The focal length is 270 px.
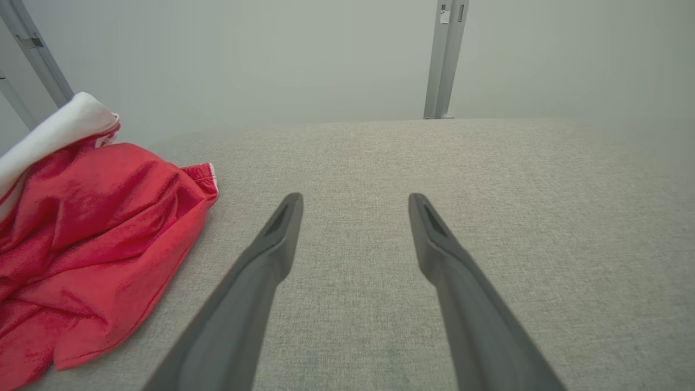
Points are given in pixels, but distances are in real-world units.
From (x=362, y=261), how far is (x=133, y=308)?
0.15 metres

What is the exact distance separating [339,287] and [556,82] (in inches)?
30.76

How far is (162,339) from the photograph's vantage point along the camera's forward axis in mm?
167

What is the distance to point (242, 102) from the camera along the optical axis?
664mm

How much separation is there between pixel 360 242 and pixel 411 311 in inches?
2.58

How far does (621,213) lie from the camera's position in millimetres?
228

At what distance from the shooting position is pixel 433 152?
1.039 feet

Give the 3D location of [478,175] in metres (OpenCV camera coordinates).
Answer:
(0.139, -0.013, 0.278)

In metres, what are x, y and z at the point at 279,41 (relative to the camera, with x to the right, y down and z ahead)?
(-0.147, -0.320, 0.575)

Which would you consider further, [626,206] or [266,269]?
[626,206]

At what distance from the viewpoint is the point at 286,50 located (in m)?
0.59

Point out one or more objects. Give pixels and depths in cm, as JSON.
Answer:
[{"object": "garment", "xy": [93, 238], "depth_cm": 18.3}]

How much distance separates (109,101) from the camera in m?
0.65

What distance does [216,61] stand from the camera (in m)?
0.59

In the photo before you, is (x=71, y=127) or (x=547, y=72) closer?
(x=71, y=127)

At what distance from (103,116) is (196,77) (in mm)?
513

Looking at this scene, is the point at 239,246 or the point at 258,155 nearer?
the point at 239,246

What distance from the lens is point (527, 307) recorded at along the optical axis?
0.563 feet
